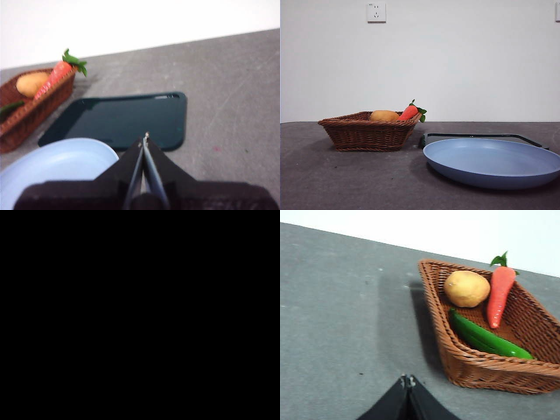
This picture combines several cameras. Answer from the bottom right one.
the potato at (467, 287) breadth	8 cm
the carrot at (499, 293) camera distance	46 cm
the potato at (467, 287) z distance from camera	44 cm
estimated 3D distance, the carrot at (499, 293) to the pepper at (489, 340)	15 cm
